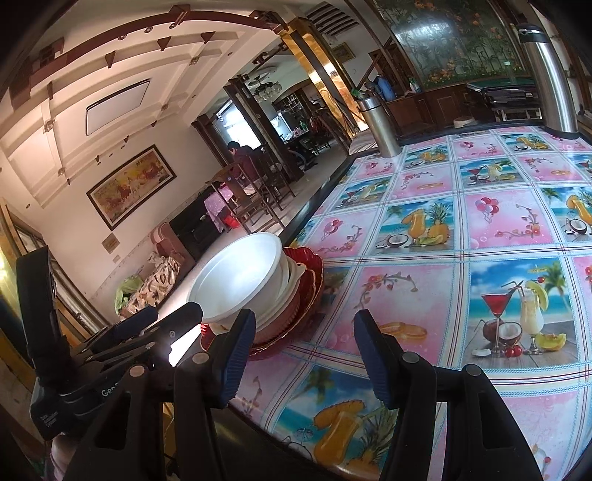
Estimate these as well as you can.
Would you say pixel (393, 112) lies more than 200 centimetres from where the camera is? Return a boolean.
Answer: True
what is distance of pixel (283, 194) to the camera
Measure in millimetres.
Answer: 3882 millimetres
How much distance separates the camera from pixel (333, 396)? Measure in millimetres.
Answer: 183 millimetres
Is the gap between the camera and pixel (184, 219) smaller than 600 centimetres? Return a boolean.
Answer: True
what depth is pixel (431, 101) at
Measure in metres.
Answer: 2.185 metres
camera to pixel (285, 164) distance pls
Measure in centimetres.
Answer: 420.9 centimetres
